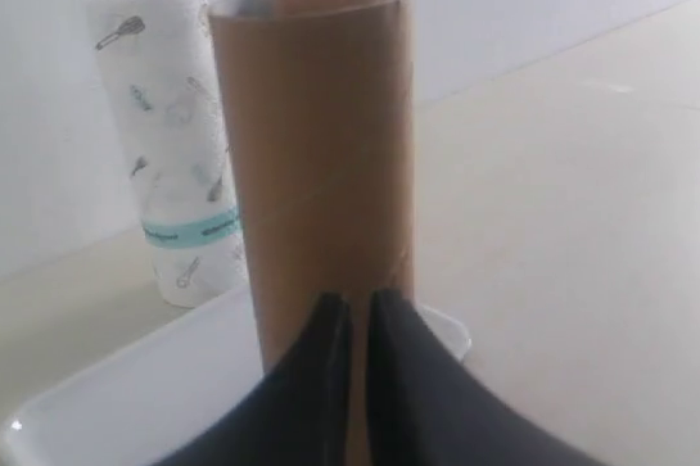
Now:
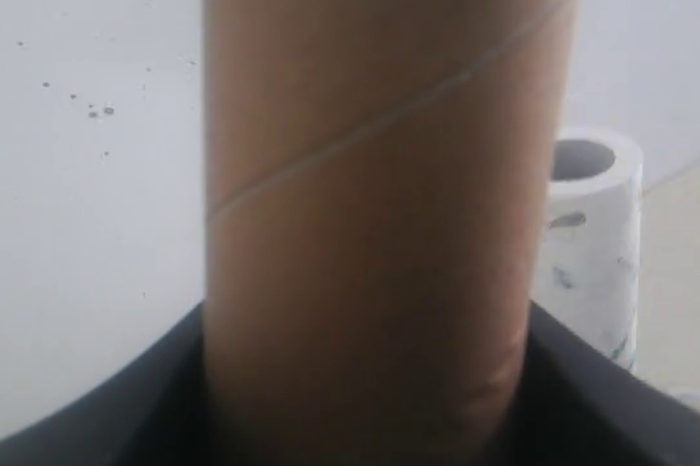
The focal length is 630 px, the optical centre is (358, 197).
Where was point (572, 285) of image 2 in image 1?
[150, 106]
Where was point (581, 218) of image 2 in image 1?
[140, 24]
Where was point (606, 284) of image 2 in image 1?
[184, 106]
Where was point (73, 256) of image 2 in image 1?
out of view
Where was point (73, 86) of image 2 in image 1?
out of view
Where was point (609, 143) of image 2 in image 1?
out of view
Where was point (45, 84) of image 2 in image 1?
out of view
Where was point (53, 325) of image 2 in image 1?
out of view
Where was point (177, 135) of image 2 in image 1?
out of view
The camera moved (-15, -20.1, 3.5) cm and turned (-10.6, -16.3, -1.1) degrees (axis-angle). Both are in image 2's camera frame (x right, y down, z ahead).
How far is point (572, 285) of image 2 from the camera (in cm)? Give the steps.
In image 1: (150, 106)
Lens distortion: small
Without the rotation = (150, 106) rotated by (10.6, 16.3, 1.1) degrees = (335, -13)
Disparity in y = -13 - 285 = -298 px
Pixels from centre = -13 - 197 = -210 px
Depth = (focal length · move down - pixels from centre · move ahead) / disparity = (630 · (-20.1) - (-210) · 3.5) / (-298) = (-12663 - (-735)) / (-298) = -11928 / (-298) = 40.0 cm
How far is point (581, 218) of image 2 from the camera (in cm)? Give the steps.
In image 1: (140, 24)
Lens distortion: small
Without the rotation = (140, 24) rotated by (10.6, 16.3, 1.1) degrees = (324, -99)
Disparity in y = -99 - 218 = -317 px
Pixels from centre = -99 - 197 = -296 px
Depth = (focal length · move down - pixels from centre · move ahead) / disparity = (630 · (-20.1) - (-296) · 3.5) / (-317) = (-12663 - (-1036)) / (-317) = -11627 / (-317) = 36.7 cm
